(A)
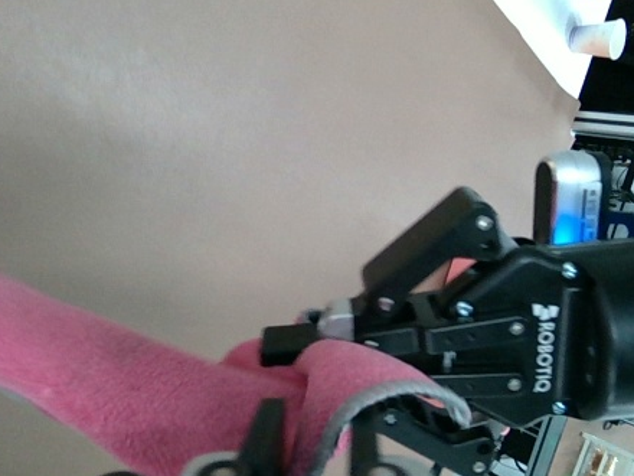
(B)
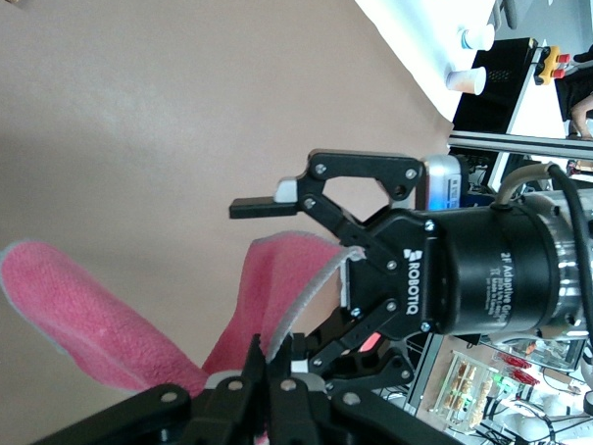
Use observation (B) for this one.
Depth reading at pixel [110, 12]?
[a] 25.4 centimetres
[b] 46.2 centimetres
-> [b]
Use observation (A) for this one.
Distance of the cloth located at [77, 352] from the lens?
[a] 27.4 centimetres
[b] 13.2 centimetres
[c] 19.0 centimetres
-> [c]
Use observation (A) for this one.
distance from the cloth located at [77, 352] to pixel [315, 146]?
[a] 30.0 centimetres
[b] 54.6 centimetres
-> [b]
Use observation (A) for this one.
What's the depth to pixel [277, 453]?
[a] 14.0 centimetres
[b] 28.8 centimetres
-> [a]
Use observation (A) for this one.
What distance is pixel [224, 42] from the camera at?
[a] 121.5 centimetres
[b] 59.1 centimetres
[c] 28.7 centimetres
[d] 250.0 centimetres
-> [b]
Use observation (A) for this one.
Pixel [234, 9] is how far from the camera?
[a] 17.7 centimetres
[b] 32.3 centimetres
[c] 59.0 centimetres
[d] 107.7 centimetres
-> [c]
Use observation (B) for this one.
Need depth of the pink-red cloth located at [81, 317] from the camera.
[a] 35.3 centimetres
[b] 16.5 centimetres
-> [b]
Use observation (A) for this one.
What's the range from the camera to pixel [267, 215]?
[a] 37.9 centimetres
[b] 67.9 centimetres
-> [b]
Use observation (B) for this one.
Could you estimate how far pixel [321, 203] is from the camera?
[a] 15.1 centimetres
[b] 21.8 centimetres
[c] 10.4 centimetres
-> [b]
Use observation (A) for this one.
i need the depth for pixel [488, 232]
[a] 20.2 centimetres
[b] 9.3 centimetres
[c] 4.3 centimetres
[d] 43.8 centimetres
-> [a]
